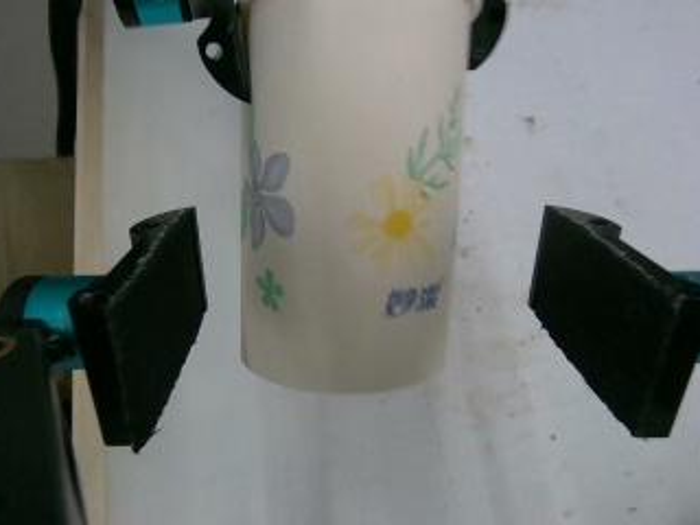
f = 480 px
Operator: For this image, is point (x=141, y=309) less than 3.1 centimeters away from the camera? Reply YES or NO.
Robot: NO
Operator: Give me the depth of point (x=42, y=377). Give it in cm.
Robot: 5.9 centimeters
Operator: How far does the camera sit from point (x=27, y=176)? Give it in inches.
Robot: 13.6 inches
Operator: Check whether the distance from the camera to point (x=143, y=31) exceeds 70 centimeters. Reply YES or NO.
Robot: NO
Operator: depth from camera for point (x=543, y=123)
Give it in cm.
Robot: 31.4 centimeters
